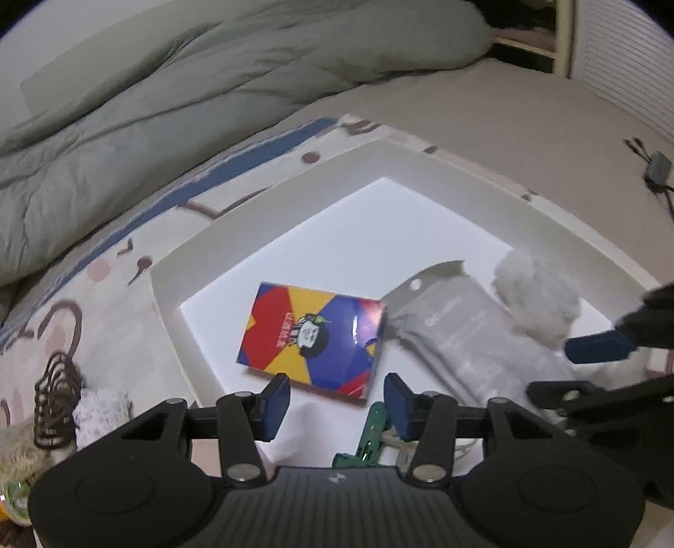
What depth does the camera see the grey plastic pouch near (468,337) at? The z-distance from the camera to the grey plastic pouch near (468,337) is 181 millimeters.
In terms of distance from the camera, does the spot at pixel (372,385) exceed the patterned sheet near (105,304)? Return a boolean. false
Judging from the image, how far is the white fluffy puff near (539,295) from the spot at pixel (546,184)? The spot at pixel (546,184) lies at a distance from the white fluffy puff near (539,295) of about 240 millimeters.
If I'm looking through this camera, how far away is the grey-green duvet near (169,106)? The photo places the grey-green duvet near (169,106) at a depth of 414 millimeters.
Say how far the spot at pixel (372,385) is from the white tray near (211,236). The distance separating the spot at pixel (372,385) and the white tray near (211,236) is roughly 180 millimeters.
